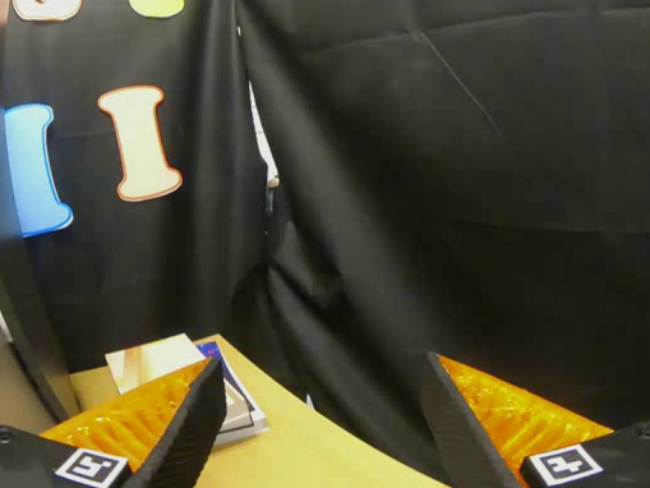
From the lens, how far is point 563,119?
1.677 ft

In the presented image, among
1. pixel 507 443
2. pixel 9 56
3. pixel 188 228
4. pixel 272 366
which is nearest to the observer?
pixel 507 443

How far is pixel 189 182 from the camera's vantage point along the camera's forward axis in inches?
39.84

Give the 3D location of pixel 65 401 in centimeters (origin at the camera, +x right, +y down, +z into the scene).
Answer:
(-33.7, 25.2, 42.2)

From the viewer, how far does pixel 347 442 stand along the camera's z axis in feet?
2.150

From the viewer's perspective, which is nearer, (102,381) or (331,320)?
(102,381)

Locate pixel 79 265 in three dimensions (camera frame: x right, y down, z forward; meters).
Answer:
(-0.540, 0.071, 0.783)

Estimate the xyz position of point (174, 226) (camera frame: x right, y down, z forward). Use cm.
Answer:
(-38.2, -4.2, 97.9)

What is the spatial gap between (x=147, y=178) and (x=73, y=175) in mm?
195

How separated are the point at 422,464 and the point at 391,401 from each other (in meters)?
0.256

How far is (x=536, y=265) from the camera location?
2.025ft

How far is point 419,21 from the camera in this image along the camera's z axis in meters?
0.617

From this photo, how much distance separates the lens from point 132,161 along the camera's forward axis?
0.871m

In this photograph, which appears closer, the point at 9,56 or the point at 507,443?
the point at 507,443

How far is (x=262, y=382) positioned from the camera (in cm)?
80.5

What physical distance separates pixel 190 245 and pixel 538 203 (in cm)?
82.9

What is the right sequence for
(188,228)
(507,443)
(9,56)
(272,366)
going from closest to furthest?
1. (507,443)
2. (9,56)
3. (188,228)
4. (272,366)

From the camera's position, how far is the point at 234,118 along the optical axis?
104.8 cm

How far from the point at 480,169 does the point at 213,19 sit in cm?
90.3

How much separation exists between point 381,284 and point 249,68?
0.742 m

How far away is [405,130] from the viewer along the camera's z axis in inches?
28.06

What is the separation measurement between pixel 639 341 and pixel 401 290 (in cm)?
49.9

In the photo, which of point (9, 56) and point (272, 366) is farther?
point (272, 366)
